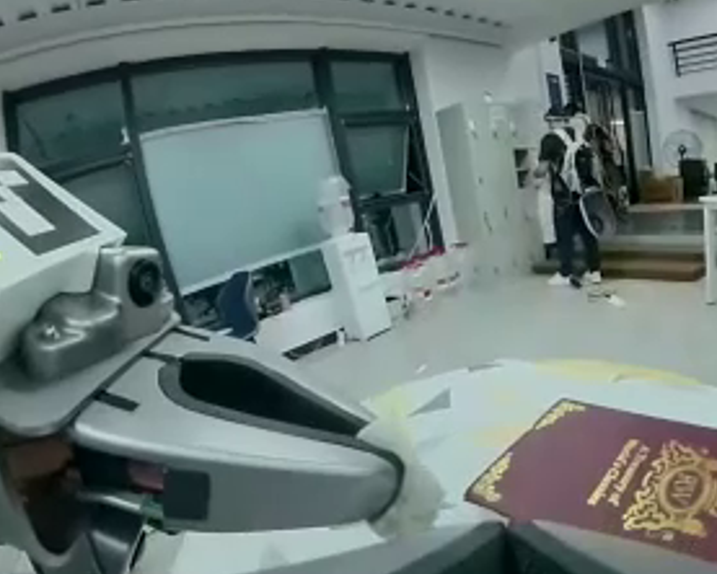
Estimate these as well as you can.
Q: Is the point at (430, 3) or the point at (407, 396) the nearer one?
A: point at (407, 396)
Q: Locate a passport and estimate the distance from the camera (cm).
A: (650, 487), 18 cm
